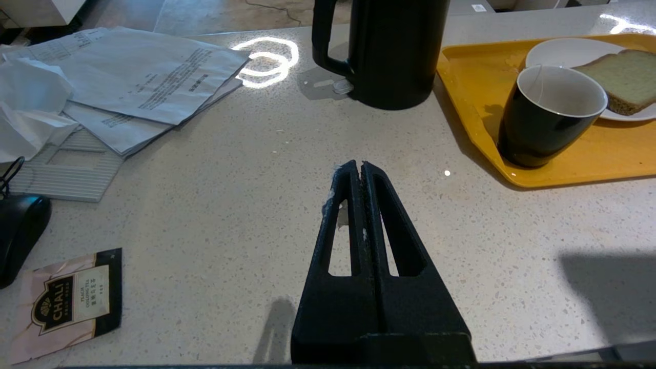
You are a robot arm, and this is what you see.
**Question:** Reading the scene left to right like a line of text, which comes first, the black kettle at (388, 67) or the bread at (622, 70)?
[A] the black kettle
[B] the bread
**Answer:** [A]

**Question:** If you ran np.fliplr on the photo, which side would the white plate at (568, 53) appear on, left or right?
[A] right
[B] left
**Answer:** [B]

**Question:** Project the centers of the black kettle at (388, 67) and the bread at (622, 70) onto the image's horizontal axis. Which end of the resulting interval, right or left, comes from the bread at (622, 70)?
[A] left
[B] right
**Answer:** [B]

